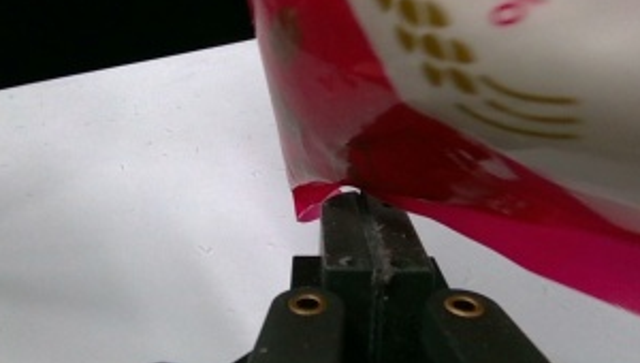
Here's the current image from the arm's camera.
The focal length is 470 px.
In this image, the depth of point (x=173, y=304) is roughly 7.8 inches.
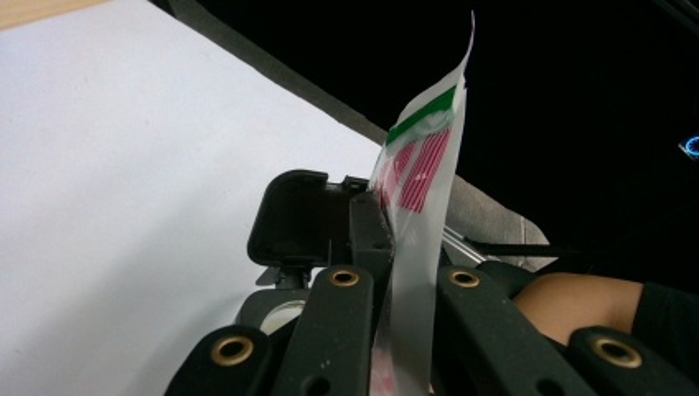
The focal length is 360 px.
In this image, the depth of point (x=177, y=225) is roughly 12.3 inches.
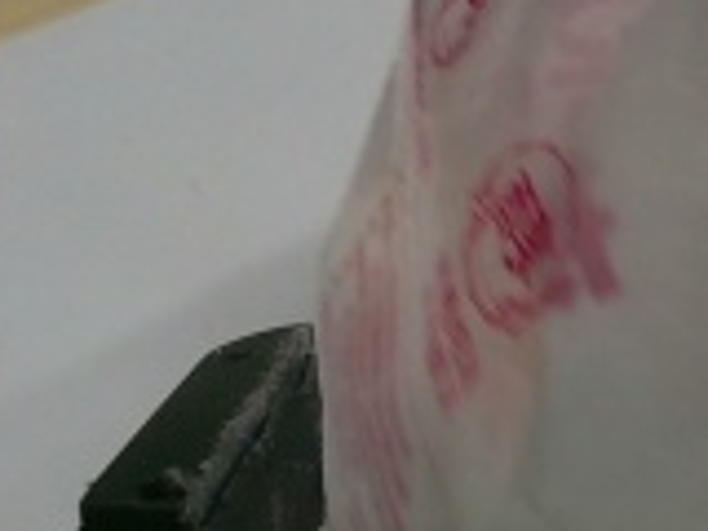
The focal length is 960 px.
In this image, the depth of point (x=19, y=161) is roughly 12.5 inches.
